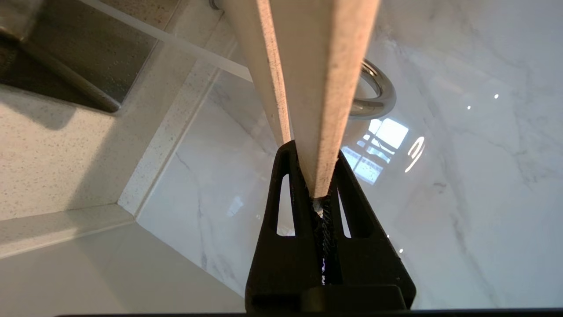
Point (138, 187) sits 499 mm from the camera.
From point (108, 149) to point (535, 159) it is 646 mm.
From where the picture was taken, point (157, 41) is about 404 mm away.
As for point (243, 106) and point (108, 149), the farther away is point (243, 106).
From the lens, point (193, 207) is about 504 mm away.
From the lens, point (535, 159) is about 423 mm away.
